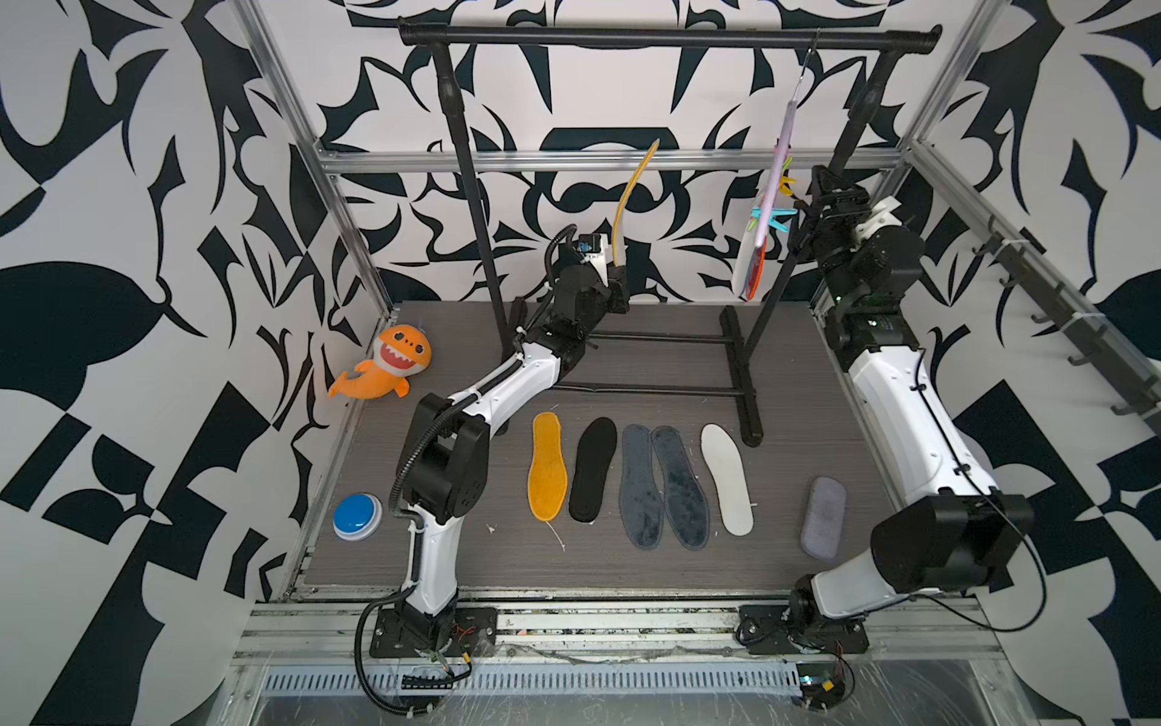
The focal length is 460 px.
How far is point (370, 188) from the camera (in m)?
1.02
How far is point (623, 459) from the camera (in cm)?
95.2
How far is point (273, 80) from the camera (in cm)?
80.8
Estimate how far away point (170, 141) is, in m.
0.62
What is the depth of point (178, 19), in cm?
63.6
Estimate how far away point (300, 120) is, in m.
0.87
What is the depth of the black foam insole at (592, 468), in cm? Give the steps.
True span ≈ 23.5 cm
Endpoints: (583, 523), (601, 414)
Apparent span = √((601 − 583)² + (523 − 414)²) = 110 px
Distance = focal length × true span ÷ apparent span = 460 × 23.5 ÷ 110 = 98.3 cm
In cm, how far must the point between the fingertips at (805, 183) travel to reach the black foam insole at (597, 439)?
60.6
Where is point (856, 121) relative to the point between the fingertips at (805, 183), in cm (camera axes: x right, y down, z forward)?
5.0, -7.0, -4.3
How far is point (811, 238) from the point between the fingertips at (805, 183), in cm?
10.4
